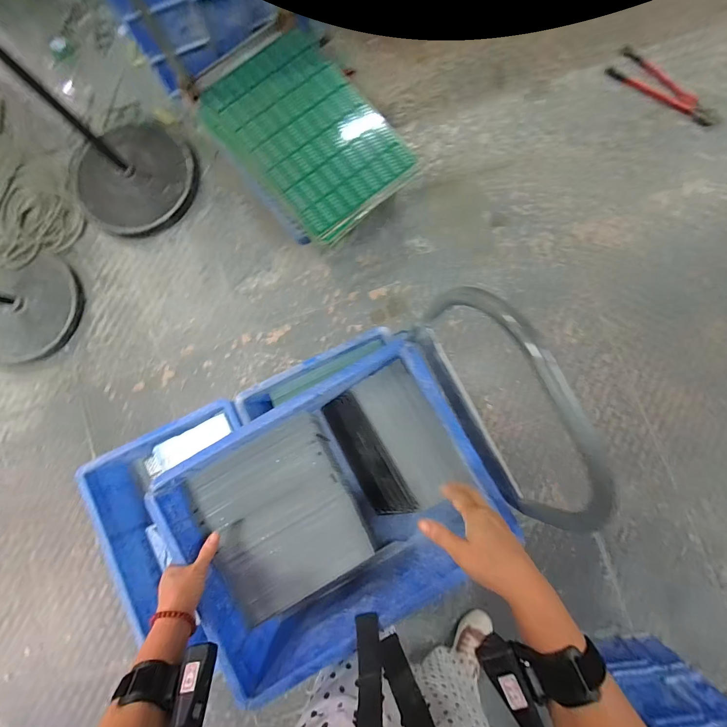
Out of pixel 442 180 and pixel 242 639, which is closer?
pixel 242 639

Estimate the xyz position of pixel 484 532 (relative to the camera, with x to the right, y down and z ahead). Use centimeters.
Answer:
(12.8, 17.9, 34.9)

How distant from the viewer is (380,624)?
0.463 m

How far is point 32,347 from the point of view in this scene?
3.756 ft

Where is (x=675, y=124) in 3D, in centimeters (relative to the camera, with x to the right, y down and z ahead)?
(110.6, -85.0, 117.2)

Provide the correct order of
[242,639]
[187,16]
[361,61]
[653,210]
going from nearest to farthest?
[242,639]
[187,16]
[653,210]
[361,61]

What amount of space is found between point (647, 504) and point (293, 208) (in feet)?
4.900

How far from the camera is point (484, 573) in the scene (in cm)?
32.9

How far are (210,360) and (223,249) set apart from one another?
410 millimetres

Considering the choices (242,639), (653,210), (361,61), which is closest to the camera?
(242,639)

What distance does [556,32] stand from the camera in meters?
1.181

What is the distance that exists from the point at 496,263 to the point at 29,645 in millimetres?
2018

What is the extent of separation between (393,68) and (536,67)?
0.534 metres

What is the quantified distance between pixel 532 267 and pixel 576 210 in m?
0.258

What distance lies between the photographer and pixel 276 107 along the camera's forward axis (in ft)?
3.447

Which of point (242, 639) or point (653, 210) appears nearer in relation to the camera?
point (242, 639)

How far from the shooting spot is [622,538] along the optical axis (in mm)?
1077

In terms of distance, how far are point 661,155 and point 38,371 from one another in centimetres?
232.9

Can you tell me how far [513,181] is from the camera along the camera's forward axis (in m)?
1.226

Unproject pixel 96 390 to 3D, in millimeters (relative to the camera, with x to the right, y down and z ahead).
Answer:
(-934, 93, 1156)

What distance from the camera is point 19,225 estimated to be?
123.6 centimetres

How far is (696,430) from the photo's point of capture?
1090 mm

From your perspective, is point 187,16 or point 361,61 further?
point 361,61
